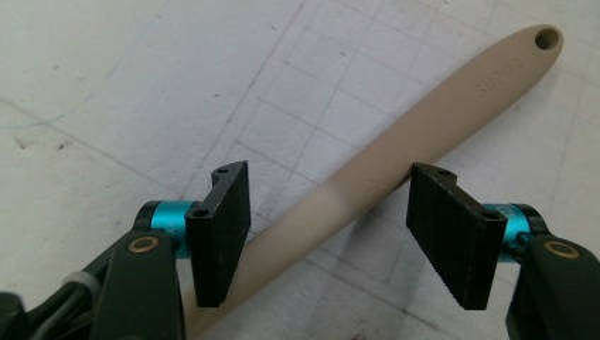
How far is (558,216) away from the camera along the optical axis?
0.118 meters

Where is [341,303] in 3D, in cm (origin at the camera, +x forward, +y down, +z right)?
(10.3, 4.5, 1.4)

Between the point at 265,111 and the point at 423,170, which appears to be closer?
the point at 423,170

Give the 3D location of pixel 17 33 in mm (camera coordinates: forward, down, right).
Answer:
(120, -54, -111)

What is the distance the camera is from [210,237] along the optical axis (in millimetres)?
64

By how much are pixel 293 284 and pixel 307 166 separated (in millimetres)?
42

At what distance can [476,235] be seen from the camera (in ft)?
0.202

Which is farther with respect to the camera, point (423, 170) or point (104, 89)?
point (104, 89)

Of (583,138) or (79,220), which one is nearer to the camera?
(79,220)

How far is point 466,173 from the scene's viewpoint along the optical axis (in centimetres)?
11.9

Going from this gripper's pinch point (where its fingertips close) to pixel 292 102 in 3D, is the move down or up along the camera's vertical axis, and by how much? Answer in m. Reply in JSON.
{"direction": "up", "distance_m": 0.034}

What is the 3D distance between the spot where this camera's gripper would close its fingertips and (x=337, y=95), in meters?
0.039

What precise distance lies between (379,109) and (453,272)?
72 millimetres

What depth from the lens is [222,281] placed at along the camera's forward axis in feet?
0.219

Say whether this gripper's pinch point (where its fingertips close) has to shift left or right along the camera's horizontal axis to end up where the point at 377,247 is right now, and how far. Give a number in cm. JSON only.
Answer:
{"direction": "right", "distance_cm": 1.8}

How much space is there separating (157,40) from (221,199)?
9.0cm

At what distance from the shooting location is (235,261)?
7.6 centimetres

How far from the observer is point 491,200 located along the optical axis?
0.384ft

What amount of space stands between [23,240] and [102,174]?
0.102ft

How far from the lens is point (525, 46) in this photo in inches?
4.22

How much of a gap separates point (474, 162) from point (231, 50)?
10.8cm

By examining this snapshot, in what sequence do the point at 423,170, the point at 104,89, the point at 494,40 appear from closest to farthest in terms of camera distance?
the point at 423,170
the point at 104,89
the point at 494,40

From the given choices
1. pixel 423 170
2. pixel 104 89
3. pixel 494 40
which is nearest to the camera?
pixel 423 170

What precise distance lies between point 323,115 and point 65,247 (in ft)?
0.331

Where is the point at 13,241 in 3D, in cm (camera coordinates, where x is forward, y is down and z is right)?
(10.0, 2.3, -9.4)

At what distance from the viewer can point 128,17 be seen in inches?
4.97

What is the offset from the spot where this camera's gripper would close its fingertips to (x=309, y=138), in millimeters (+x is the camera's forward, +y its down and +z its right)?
(5, -20, -6)
